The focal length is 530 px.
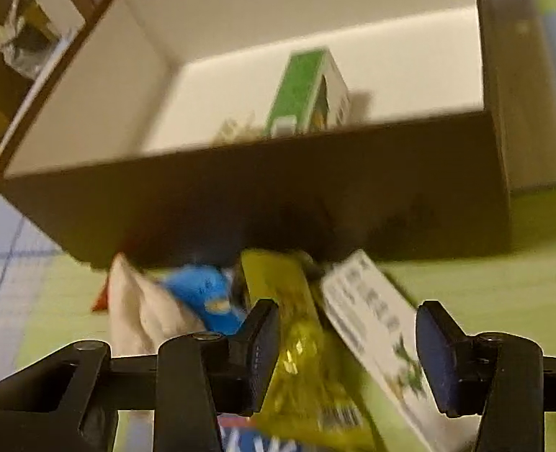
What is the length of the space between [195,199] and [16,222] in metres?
0.328

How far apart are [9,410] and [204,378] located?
0.032 meters

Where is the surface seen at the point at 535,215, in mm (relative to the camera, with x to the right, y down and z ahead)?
(153, -5, 296)

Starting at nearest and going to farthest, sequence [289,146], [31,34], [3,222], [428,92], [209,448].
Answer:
[209,448]
[289,146]
[428,92]
[3,222]
[31,34]

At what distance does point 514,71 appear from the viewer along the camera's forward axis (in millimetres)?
362

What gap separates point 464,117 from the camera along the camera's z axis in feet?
0.684

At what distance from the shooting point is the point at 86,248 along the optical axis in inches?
15.98

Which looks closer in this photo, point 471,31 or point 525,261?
point 525,261

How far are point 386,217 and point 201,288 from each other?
148 mm

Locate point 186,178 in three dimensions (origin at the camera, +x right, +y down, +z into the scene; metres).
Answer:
(-0.050, -0.025, 0.288)

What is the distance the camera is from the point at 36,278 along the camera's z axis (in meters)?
0.467

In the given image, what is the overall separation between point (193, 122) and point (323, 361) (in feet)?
0.950

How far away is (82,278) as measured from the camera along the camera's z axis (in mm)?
440

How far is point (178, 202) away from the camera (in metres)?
0.312

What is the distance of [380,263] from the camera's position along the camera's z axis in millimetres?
326

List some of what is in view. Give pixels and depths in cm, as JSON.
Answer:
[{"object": "yellow packet", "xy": [299, 356], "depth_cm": 26.0}, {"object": "brown box", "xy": [277, 191], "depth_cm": 28.1}]

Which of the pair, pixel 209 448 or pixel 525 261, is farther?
pixel 525 261

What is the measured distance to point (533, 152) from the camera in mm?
319
